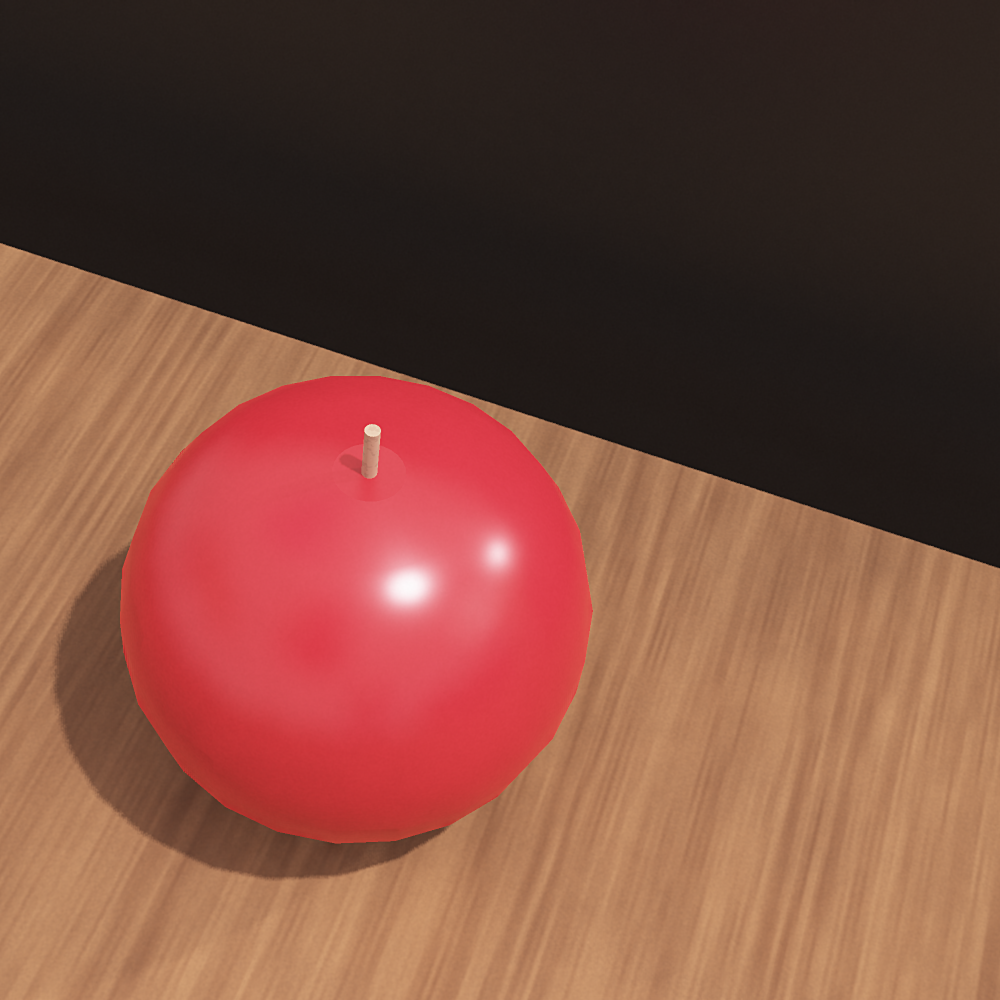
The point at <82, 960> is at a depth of 11.3 inches.
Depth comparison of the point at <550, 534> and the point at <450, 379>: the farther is the point at <450, 379>.
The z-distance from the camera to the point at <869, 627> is 13.7 inches.
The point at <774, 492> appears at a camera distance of 16.7 inches.
